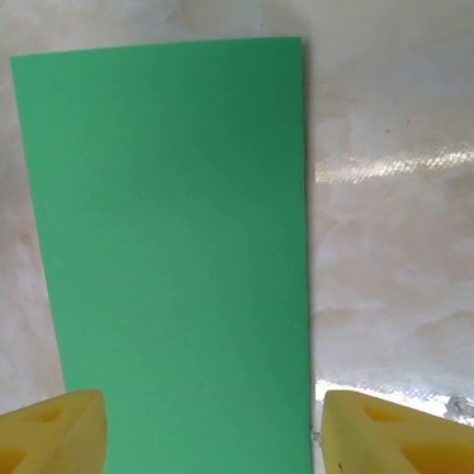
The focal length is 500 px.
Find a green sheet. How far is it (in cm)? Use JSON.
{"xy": [165, 150], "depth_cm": 15.8}
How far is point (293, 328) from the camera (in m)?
0.171
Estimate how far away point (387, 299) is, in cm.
15.7
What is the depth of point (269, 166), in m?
0.158
